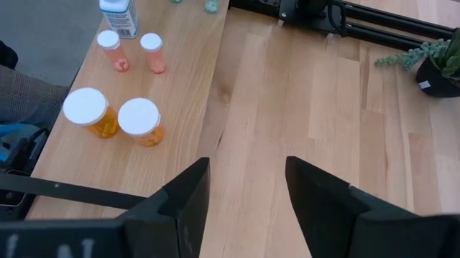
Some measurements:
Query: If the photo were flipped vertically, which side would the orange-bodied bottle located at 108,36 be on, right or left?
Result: Left.
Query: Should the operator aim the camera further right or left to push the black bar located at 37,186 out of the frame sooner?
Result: Right.
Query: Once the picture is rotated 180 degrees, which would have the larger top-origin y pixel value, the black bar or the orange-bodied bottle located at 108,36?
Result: The orange-bodied bottle.
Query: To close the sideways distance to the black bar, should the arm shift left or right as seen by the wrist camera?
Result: Left.
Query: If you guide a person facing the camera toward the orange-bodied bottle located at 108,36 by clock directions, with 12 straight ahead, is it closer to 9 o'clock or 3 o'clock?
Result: 3 o'clock.
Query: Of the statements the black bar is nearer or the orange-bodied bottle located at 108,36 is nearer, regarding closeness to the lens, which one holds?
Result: The black bar is nearer.
